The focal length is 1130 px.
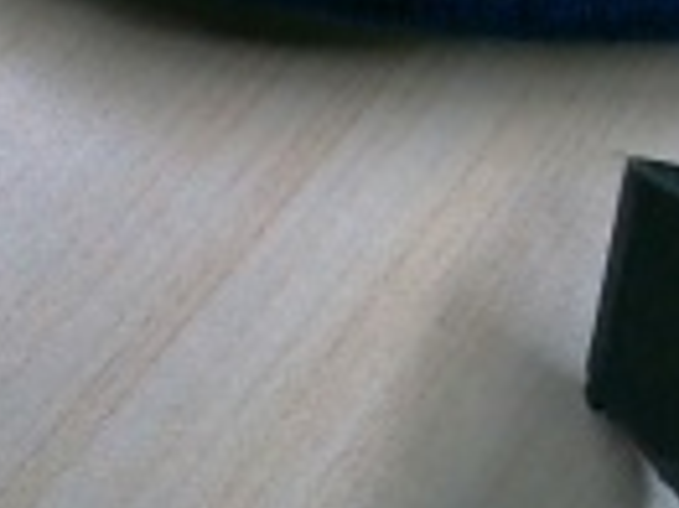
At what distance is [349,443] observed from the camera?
112mm

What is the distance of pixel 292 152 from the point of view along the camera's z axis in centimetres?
12.2

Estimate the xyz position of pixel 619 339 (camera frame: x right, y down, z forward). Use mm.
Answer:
(22, 7, 100)

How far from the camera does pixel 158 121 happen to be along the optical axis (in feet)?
0.392

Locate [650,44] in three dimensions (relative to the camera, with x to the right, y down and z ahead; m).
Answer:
(0.034, -0.024, 0.139)

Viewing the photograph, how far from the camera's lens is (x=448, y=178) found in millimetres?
125

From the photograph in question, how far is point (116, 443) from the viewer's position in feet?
0.348

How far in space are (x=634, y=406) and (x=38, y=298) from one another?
0.176 ft

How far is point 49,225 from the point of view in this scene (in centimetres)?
11.2

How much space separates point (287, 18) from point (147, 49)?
1.7cm

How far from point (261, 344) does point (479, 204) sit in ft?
0.093

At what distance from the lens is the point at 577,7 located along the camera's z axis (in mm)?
125

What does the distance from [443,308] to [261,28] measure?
0.037 metres

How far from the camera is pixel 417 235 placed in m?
0.122

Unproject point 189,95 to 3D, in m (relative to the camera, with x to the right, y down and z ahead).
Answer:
(-0.016, -0.017, 0.122)

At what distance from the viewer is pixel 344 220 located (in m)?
0.121

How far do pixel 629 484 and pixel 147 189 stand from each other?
5.3 centimetres

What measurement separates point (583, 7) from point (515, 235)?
2.5cm
